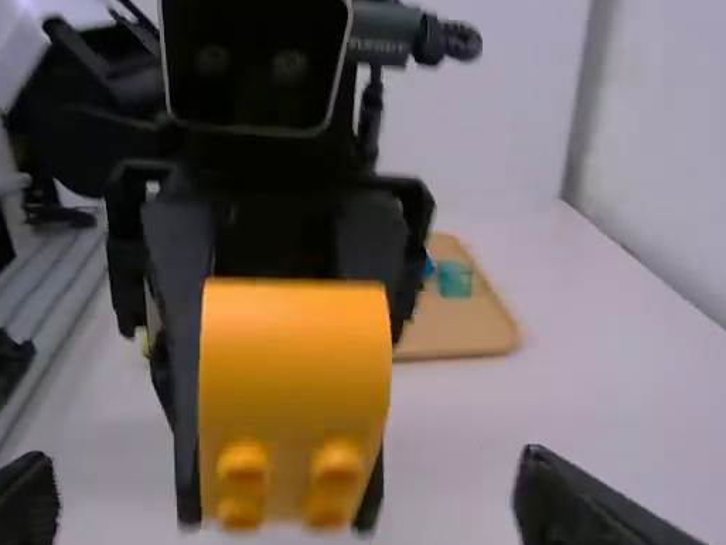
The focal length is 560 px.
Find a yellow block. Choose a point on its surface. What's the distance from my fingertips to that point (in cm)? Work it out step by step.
Where the fingertips would meet: at (284, 479), depth: about 9.5 cm
Yellow block: at (296, 353), depth: about 9.3 cm
Forward = object depth - fingertip depth = 9.3 - 9.5 = -0.2 cm
Right of the fingertips: about 0.2 cm
Down from the fingertips: about -2.2 cm
Total distance = sqrt(forward^2 + right^2 + down^2) = sqrt((-0.2)^2 + 0.2^2 + (-2.2)^2) = 2.2 cm
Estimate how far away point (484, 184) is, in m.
0.836
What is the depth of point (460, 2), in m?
0.715
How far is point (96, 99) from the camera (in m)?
0.234
